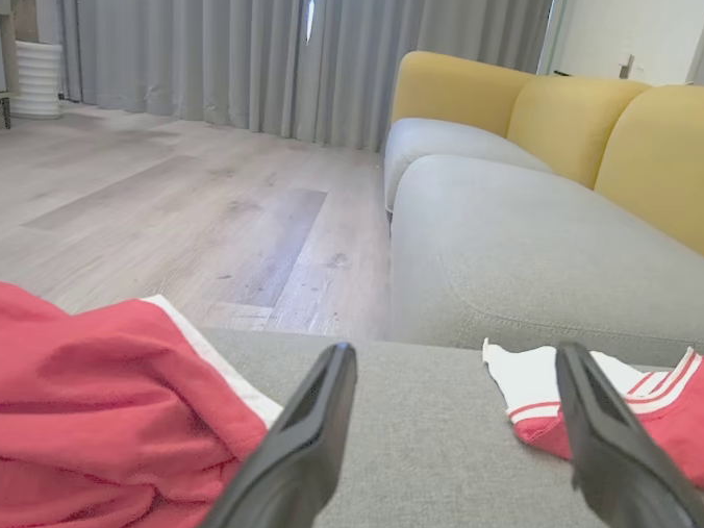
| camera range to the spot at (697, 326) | 553mm |
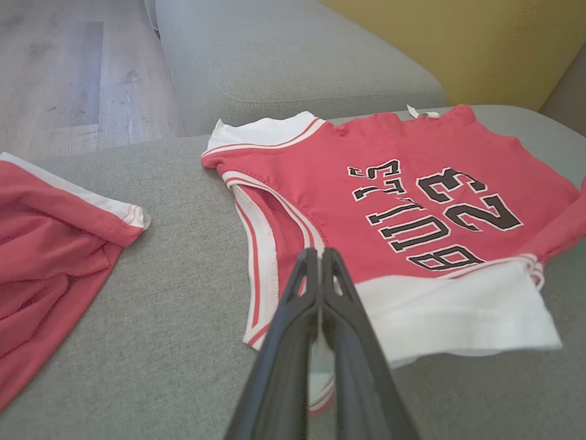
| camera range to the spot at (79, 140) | 973mm |
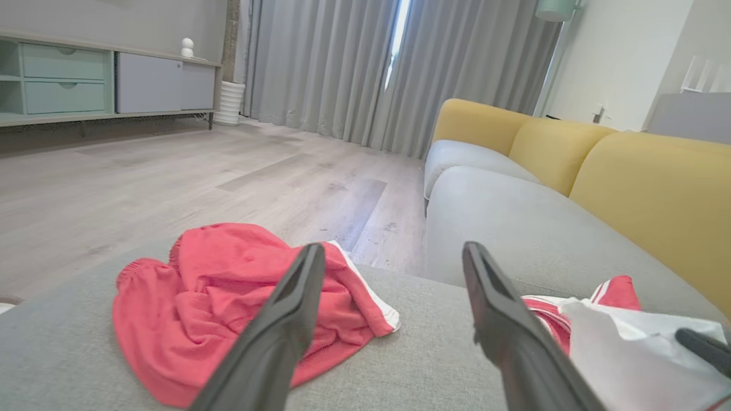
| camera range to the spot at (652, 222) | 962mm |
